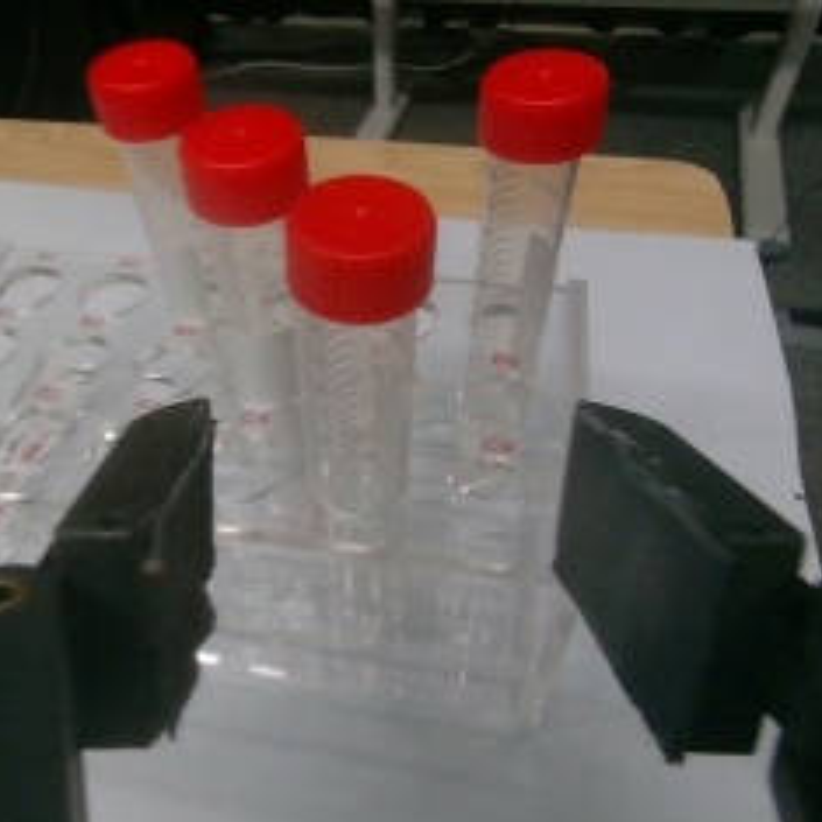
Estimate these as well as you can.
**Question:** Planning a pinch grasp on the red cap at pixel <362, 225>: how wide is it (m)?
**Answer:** 0.019

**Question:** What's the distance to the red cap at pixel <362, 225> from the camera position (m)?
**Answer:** 0.102

